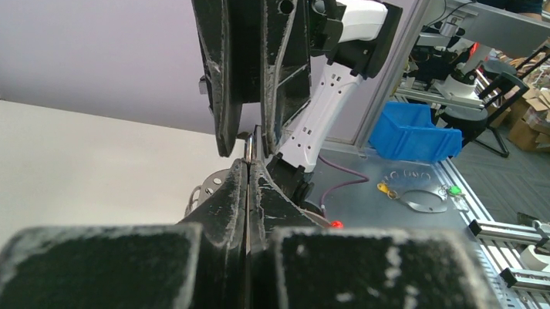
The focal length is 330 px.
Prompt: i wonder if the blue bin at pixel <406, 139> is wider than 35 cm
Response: No.

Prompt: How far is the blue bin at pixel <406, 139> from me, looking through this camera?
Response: Approximately 88.4 cm.

